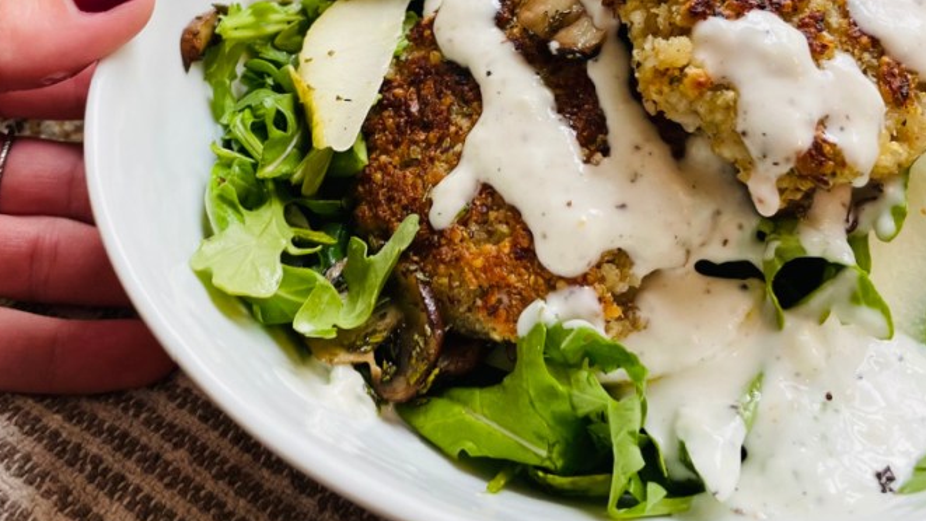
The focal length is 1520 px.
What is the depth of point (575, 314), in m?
0.268
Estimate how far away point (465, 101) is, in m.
0.291
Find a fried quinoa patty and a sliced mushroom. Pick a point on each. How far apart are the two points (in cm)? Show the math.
Fried quinoa patty: at (489, 226), depth: about 27.6 cm
Sliced mushroom: at (411, 341), depth: about 27.5 cm
Difference in the image plane: about 2.5 cm
Depth difference = 27.6 - 27.5 = 0.1 cm
Total distance = sqrt(difference in the image plane^2 + depth difference^2) = sqrt(2.5^2 + 0.1^2) = 2.5 cm
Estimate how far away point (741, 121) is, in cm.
25.4
